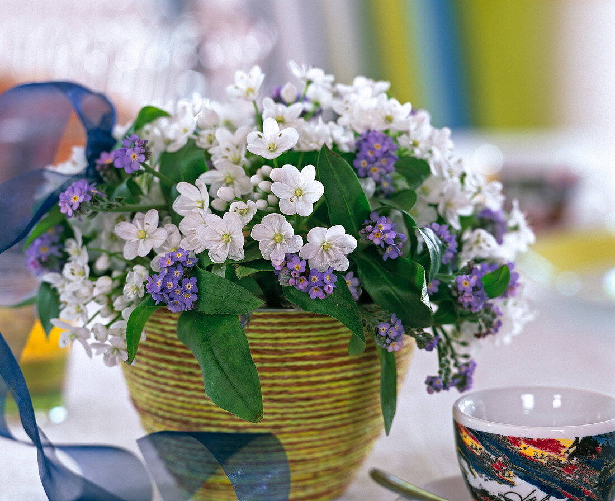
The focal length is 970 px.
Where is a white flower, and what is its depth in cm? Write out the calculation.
Pixel: (517, 233)
Edges: (514, 258), (518, 201)
Size in the image = sqrt((518 - 514)^2 + (258 - 201)^2) = 57 px
Real size: about 2.6 cm
Depth = focal length * real size / size in the image = 970 * 2.6 / 57 = 44.2 cm
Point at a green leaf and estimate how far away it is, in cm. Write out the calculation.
Pixel: (223, 361)
Edges: (194, 310), (257, 421)
Size in the image = sqrt((257 - 194)^2 + (421 - 310)^2) = 128 px
Real size: about 4.6 cm
Depth = focal length * real size / size in the image = 970 * 4.6 / 128 = 34.9 cm
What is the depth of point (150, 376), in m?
0.40
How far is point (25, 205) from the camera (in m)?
0.42
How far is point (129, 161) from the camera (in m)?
0.38
